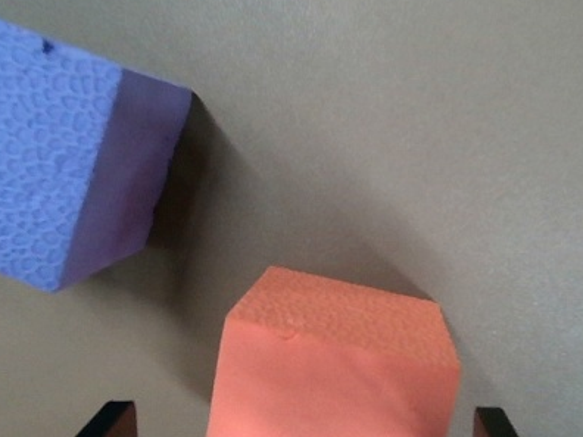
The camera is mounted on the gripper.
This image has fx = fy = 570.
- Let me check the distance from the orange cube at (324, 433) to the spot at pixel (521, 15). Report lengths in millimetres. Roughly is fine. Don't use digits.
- One hundred forty-one millimetres
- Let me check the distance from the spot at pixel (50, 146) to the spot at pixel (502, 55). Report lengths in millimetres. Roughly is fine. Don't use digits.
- One hundred thirty-seven millimetres
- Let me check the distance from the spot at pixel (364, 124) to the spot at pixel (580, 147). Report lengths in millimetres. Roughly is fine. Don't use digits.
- Seventy-two millimetres
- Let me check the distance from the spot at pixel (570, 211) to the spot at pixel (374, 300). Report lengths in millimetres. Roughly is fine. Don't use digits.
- Seventy-three millimetres
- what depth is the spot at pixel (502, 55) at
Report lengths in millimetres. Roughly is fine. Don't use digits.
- One hundred eighty millimetres
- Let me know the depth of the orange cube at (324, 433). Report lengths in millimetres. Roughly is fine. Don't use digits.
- One hundred forty-three millimetres
